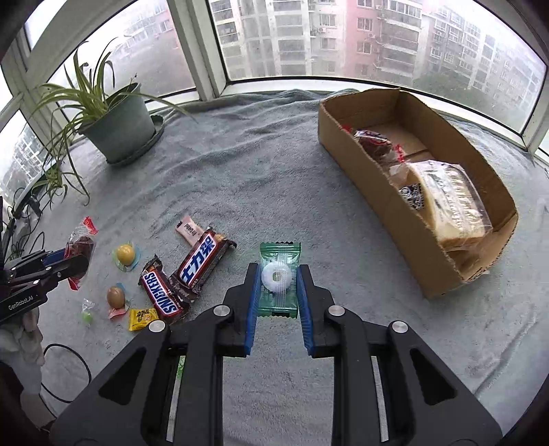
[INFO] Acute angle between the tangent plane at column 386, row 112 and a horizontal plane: 79 deg
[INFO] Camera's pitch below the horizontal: 60 deg
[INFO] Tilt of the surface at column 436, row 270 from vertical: 3 deg
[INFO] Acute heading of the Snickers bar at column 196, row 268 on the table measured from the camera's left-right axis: 51 deg
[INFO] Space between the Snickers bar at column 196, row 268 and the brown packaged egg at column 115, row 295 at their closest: 0.073 m
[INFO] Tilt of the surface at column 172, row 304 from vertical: 69 deg
